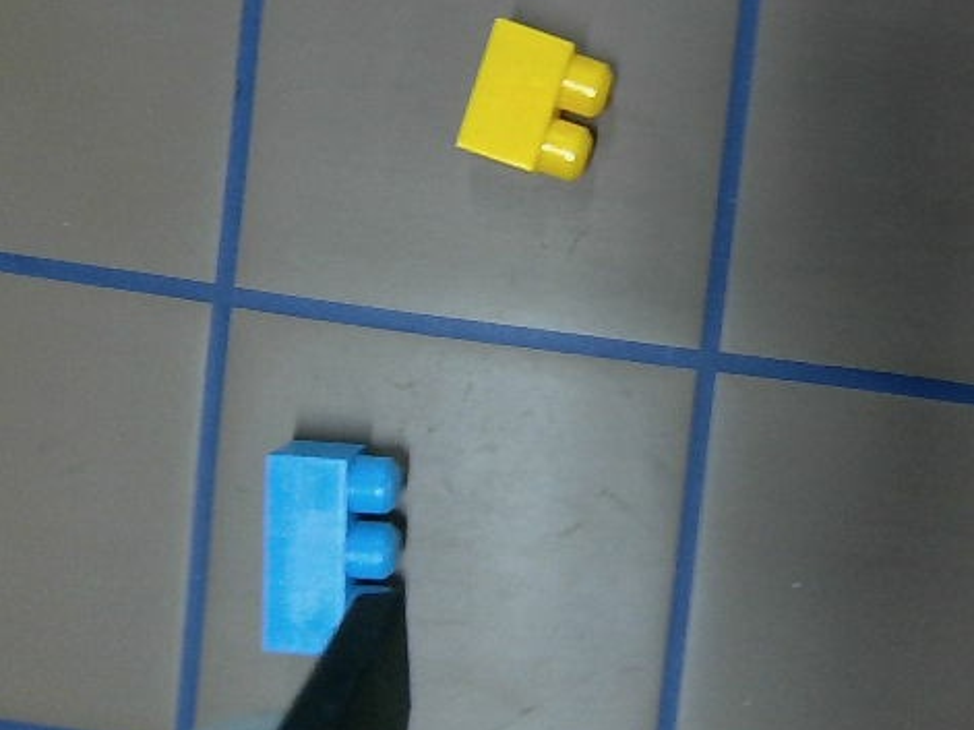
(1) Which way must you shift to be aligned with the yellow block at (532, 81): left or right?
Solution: left
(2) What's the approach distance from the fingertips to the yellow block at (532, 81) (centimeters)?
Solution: 29.1 centimeters
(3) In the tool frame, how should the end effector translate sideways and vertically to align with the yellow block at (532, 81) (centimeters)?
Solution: 6.0 centimeters to the left, 10.8 centimeters up
